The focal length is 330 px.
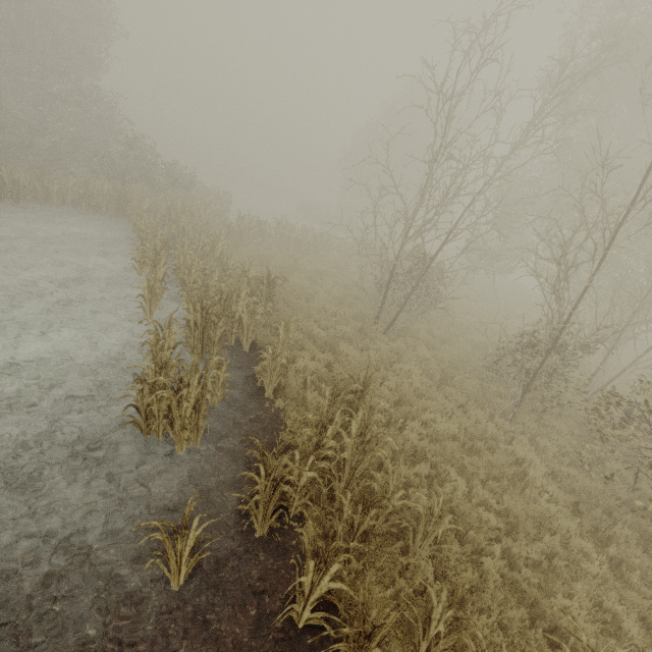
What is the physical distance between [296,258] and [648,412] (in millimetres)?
17024

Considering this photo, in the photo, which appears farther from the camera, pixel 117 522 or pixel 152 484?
pixel 152 484

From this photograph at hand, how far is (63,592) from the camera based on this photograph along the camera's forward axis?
3787 millimetres

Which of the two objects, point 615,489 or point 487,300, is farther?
point 487,300

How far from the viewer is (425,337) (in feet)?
41.6

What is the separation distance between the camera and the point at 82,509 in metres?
4.64

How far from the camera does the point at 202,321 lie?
26.7ft

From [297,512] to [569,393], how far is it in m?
10.7

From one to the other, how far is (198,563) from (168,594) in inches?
17.2

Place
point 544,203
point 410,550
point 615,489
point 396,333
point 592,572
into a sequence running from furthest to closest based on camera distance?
point 544,203, point 396,333, point 615,489, point 592,572, point 410,550

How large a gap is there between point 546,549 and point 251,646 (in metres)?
4.93

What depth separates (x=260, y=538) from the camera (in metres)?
4.81

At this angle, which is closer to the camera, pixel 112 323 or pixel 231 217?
pixel 112 323

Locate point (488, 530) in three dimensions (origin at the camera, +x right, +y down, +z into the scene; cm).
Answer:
(265, 333, 531)

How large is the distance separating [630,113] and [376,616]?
85.1 ft

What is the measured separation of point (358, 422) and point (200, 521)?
282 cm

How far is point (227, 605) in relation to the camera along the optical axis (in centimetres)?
401

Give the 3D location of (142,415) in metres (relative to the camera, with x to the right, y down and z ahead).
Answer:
(-3.25, 1.58, 5.76)

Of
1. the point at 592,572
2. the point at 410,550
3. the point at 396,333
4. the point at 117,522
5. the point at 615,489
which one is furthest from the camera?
the point at 396,333

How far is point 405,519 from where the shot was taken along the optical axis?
5.34 metres

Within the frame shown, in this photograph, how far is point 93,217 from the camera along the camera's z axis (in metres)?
18.6

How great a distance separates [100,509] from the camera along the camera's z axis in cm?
469
